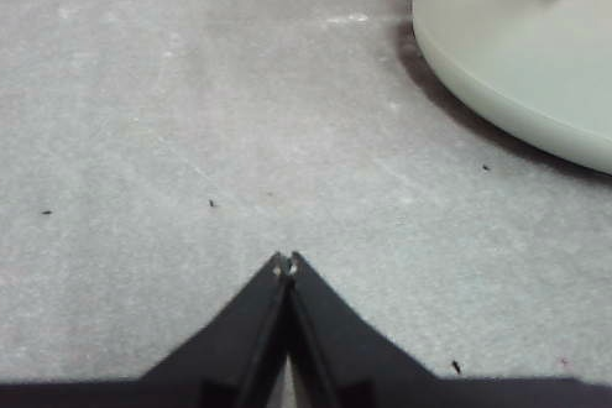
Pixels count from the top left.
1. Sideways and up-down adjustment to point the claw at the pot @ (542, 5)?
That's 113 mm right and 47 mm up.
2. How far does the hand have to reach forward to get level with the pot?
143 mm more.
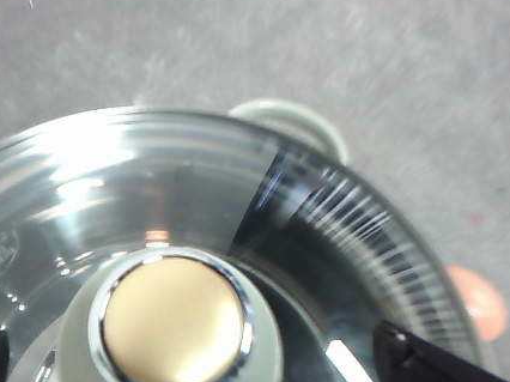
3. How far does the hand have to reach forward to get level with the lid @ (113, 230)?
144 mm more.
